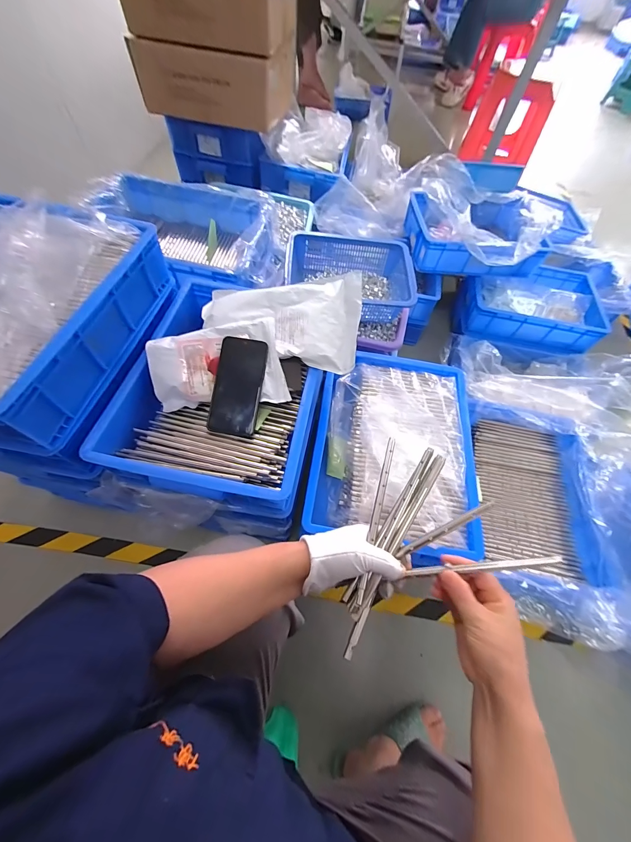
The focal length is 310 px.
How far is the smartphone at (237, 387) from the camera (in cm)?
51.6
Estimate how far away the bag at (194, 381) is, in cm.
52.1
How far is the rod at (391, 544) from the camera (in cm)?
34.9
